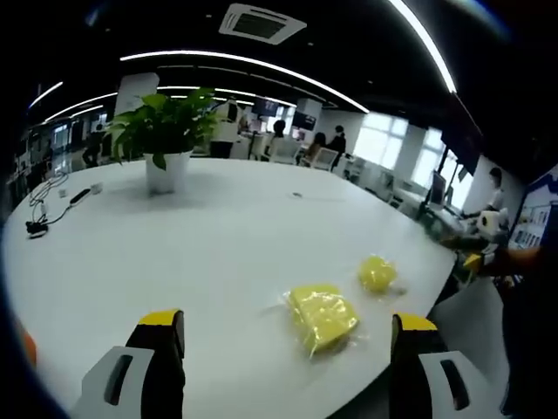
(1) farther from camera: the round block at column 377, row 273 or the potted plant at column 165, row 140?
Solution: potted plant
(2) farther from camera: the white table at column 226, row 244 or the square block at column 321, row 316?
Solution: white table
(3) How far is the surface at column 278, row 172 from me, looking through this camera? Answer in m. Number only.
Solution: 0.962
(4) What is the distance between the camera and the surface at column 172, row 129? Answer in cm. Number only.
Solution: 36.4
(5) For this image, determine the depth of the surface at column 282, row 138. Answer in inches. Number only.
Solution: 98.8
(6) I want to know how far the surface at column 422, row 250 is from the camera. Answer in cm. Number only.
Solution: 57.2
